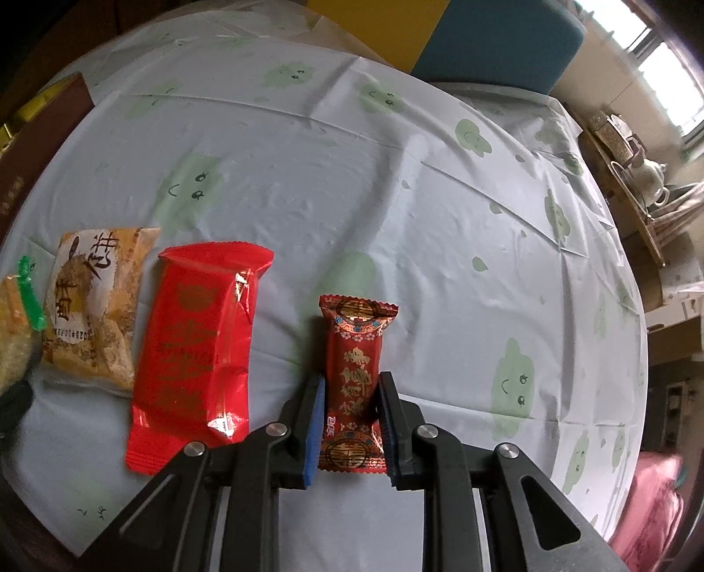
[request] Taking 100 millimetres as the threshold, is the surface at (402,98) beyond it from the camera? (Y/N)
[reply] Y.
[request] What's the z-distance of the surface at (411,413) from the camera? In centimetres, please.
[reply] About 9.0 centimetres from the camera.
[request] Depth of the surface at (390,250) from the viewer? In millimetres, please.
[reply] The camera is 153 millimetres from the surface at (390,250).
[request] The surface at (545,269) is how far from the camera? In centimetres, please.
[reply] The depth is 18.9 centimetres.
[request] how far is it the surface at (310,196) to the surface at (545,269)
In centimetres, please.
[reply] About 20.1 centimetres apart.
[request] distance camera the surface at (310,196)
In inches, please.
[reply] Maybe 5.9 inches.
